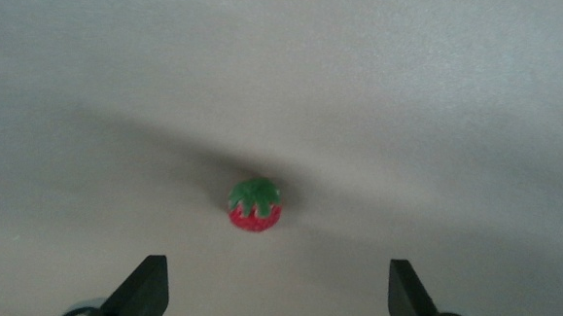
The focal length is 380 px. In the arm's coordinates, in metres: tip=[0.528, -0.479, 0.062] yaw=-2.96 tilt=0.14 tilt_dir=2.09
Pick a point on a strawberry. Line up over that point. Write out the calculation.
Strawberry: at (255, 205)
Going straight down, the gripper lands at: (280, 214)
Error right in the picture ≈ -0.012 m
Error up in the picture ≈ 0.016 m
Picture right, in the arm's axes = (cos(yaw), sin(yaw)) = (cos(-2.96), sin(-2.96)) = (-0.984, -0.181)
Picture up, in the arm's axes = (-sin(yaw), cos(yaw)) = (0.181, -0.984)
Move = error right * picture right + error up * picture up = -0.012 * (-0.984, -0.181) + 0.016 * (0.181, -0.984) = (0.015, -0.014) m
New position = tip + move = (0.528, -0.479) + (0.015, -0.014) = (0.543, -0.493) m
Length of the move = sqrt(0.015^2 + (-0.014)^2) = 0.021 m
Already lined up (within 0.02 m)? 0.021 >= 0.02, so no
